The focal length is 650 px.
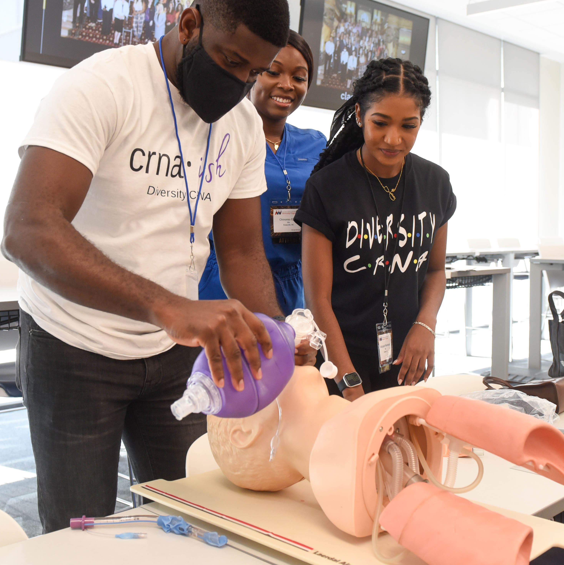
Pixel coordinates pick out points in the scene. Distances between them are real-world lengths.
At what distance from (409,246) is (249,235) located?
479 mm

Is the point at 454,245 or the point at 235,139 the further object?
the point at 454,245

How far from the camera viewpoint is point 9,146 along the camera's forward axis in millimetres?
4020

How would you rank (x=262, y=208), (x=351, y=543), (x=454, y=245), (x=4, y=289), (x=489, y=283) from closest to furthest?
(x=351, y=543) < (x=262, y=208) < (x=4, y=289) < (x=489, y=283) < (x=454, y=245)

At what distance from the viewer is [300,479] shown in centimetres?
92

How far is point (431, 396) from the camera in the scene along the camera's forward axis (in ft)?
2.60

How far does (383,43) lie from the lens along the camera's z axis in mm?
5462

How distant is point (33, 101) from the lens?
13.4 feet

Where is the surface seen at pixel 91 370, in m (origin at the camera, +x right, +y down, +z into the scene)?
(-0.32, 0.15, 1.08)

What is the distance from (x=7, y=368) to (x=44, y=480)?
1.67 meters

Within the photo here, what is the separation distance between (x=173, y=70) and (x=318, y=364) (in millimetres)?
920

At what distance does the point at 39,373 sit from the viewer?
1.09 metres

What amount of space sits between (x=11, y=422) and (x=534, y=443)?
375cm

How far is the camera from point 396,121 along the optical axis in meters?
1.54

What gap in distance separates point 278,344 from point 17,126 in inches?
151

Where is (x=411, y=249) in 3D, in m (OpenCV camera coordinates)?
(0.32, -0.08, 1.58)

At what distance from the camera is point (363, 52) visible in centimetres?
534

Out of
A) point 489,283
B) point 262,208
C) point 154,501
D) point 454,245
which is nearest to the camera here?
point 154,501

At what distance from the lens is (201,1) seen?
1.04m

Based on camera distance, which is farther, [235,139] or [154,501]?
[235,139]

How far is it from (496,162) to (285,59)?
697cm

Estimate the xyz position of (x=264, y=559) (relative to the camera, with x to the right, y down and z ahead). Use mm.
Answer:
(-21, 324, 761)

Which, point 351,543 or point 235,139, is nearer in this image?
point 351,543
